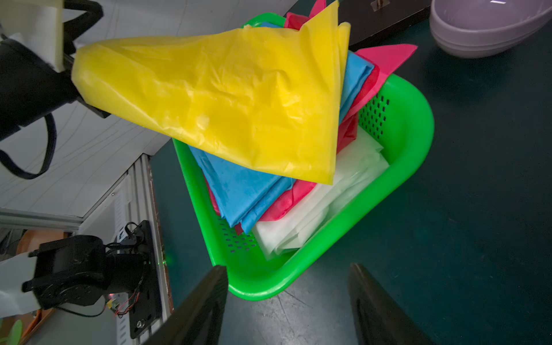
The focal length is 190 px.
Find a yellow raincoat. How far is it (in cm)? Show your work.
Position in the image: (238, 98)
Opposite edges: (73, 63), (341, 93)
Apparent span = √((341 − 73)² + (93 − 63)²) = 270 px
True span ≈ 25.0 cm
Depth = focal length × true span ÷ apparent span = 190 × 25.0 ÷ 270 = 17.6 cm
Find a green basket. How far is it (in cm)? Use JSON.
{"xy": [417, 120], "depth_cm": 18.0}
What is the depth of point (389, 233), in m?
0.24
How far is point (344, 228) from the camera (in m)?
0.18
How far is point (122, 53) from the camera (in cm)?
18.5
